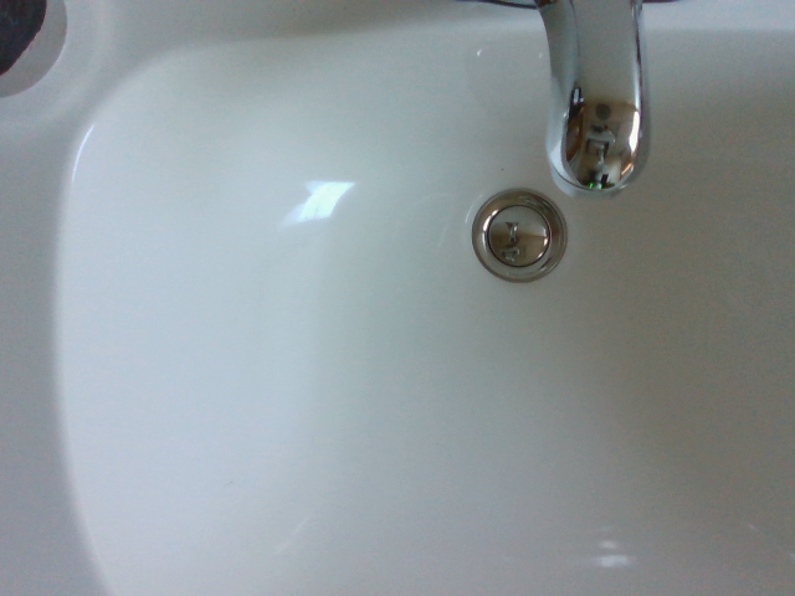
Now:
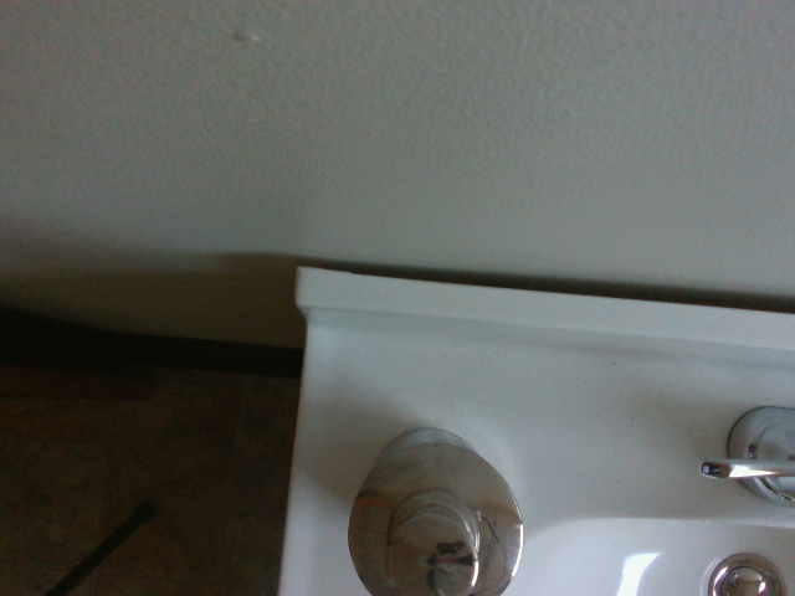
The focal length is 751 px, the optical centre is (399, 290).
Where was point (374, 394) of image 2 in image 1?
out of view
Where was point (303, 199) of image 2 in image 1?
out of view
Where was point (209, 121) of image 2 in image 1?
out of view
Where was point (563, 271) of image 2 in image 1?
out of view
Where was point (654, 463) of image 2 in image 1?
out of view
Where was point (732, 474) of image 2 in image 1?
out of view
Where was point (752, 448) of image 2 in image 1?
out of view
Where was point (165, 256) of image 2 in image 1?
out of view
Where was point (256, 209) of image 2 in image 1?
out of view
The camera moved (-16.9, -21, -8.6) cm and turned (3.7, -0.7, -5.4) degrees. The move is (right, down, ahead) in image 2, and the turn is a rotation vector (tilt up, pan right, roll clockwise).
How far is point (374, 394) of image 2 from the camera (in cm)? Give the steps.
In image 1: out of view, so can't triangulate
Estimated depth ≈ 40.4 cm
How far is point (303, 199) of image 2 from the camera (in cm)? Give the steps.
In image 1: out of view, so can't triangulate
Estimated depth ≈ 27.4 cm
